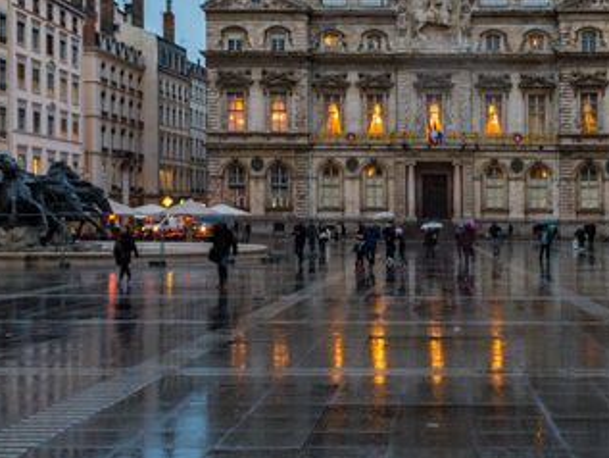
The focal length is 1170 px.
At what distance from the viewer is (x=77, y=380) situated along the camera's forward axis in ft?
44.1

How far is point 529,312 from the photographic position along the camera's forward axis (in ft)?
69.2

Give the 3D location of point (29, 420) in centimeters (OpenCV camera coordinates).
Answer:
(-243, 169, 1102)

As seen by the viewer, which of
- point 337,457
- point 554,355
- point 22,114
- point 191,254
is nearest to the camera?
point 337,457

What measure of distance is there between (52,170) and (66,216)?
3.68 m

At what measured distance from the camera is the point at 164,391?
1251cm

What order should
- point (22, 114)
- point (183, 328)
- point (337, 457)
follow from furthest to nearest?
point (22, 114), point (183, 328), point (337, 457)

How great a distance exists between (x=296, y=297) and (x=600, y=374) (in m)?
13.2

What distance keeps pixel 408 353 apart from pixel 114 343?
433cm

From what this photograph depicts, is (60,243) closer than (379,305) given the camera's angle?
No

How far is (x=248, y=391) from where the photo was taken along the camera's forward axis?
487 inches

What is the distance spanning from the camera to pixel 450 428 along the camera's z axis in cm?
1013

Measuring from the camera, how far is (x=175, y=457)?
9.31 m

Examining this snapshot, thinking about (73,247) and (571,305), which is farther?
(73,247)

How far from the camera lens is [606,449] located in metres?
9.19

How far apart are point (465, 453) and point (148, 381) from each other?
5.02 metres

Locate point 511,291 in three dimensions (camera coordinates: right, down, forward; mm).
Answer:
(4785, 1445, 26904)

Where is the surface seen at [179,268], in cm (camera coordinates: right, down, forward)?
(-406, 126, 3966)

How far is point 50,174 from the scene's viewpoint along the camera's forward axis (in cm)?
4625

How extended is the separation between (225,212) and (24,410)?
3610 centimetres

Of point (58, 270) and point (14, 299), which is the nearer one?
point (14, 299)

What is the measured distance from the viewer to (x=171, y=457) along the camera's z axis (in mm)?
9302

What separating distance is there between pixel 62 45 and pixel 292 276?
5071 cm
